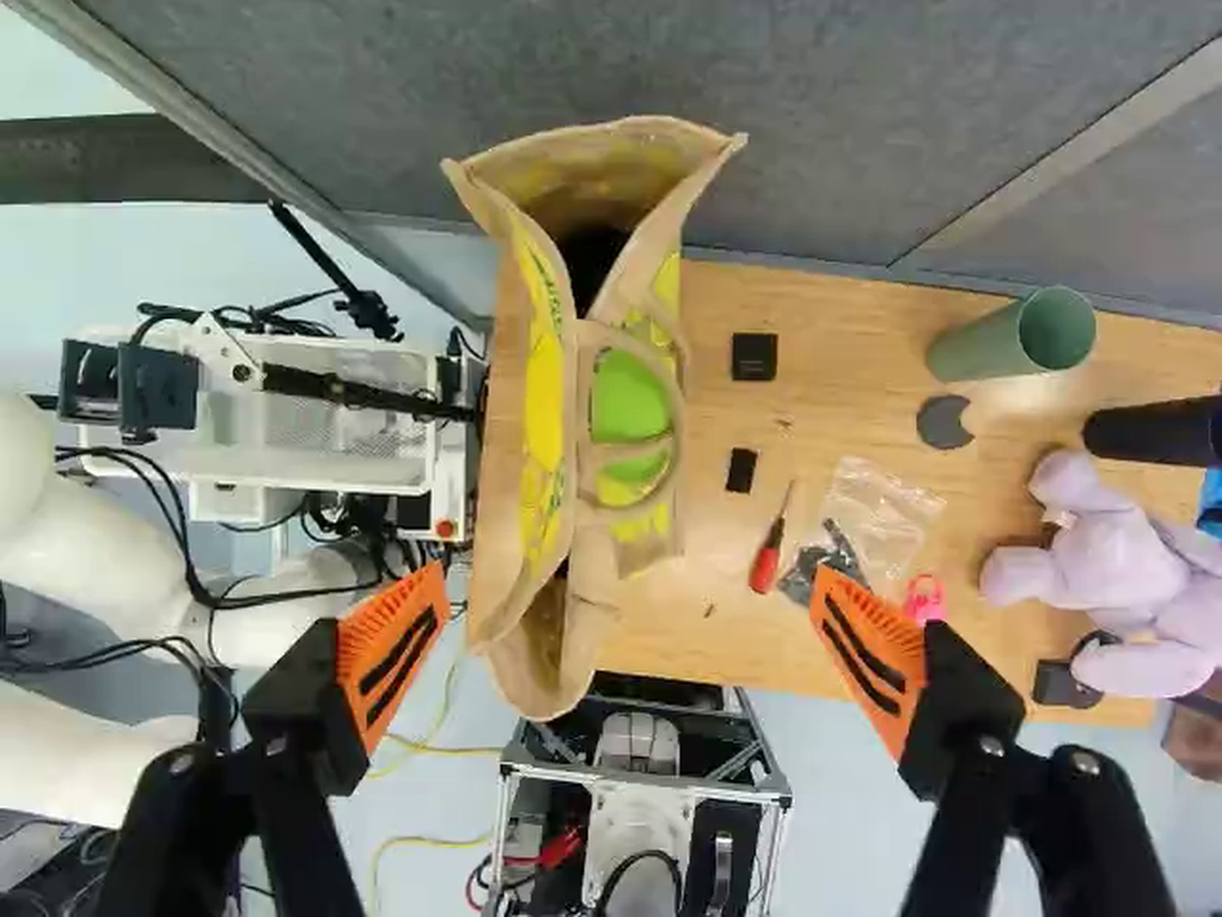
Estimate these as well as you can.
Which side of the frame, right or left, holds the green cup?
right
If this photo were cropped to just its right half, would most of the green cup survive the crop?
yes
